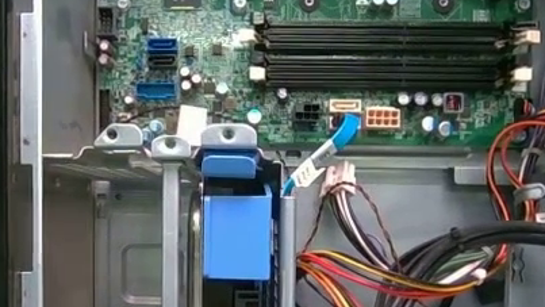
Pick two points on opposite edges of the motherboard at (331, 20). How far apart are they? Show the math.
Physical size ≈ 24.0 cm
Endpoints: (98, 19), (529, 22)
Size in pixels = √((529 − 98)² + (22 − 19)²) = 431 px
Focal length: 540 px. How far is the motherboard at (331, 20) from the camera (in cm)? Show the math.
Depth = focal length × physical size ÷ size in pixels = 540 × 24.0 ÷ 431 = 30.1 cm
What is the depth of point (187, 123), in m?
0.257
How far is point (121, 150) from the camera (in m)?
0.178
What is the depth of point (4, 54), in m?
0.153
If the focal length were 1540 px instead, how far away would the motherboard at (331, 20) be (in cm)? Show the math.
Depth = focal length × physical size ÷ size in pixels = 1540 × 24.0 ÷ 431 = 85.8 cm
